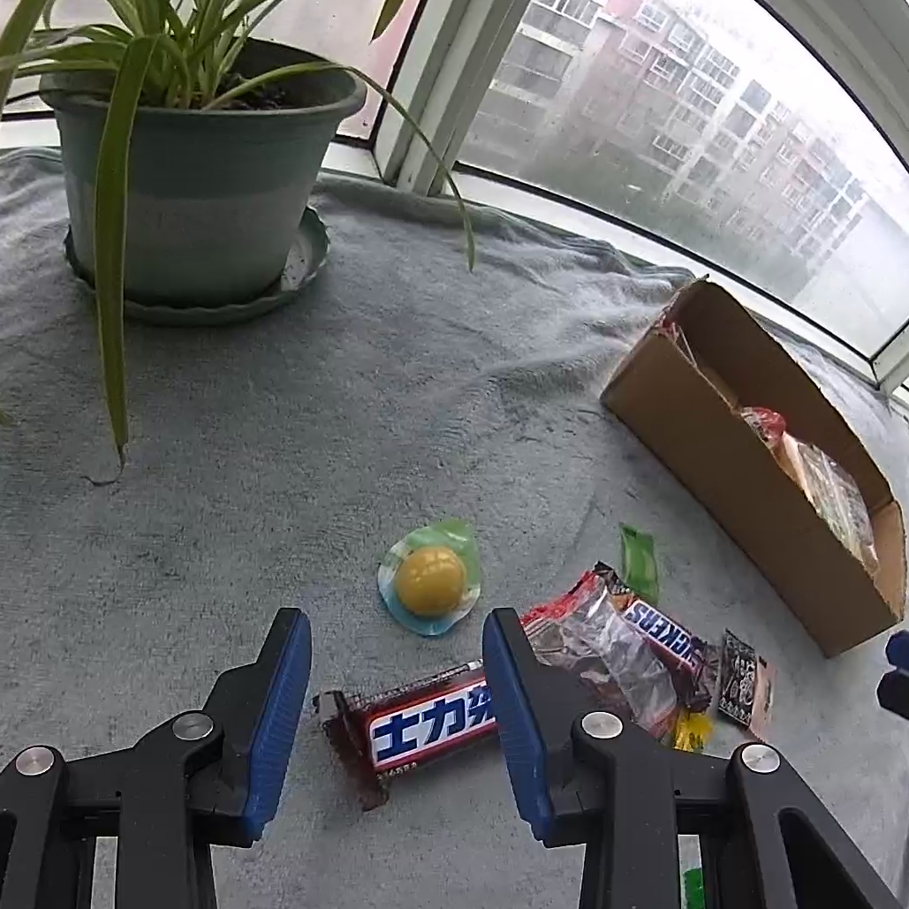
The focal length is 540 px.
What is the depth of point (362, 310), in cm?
28.6
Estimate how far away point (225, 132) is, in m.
0.158
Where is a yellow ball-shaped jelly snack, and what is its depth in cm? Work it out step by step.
Location: (429, 583)
Opposite edges: (394, 581), (465, 581)
Size in the image = 465 − 394 = 71 px
Actual size ≈ 2.6 cm
Distance from the camera = focal length × actual size ÷ size in the image = 540 × 2.6 ÷ 71 = 19.8 cm
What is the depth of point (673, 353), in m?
0.259
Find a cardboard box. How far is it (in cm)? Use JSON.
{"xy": [664, 400], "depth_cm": 27.6}
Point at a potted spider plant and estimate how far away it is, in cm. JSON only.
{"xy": [193, 124], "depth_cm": 14.9}
